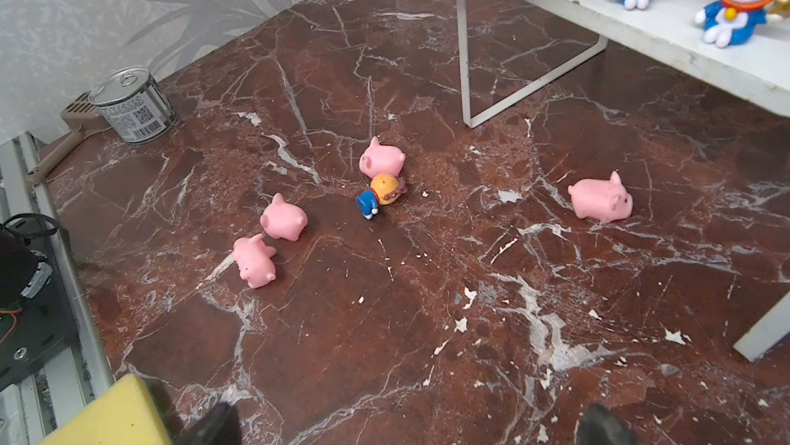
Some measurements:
* **fingertips to the small orange-and-blue figurine at pixel (382, 196) along approach axis:** 267mm
* **the small orange-and-blue figurine at pixel (382, 196) left/right from fingers:** left: 15mm
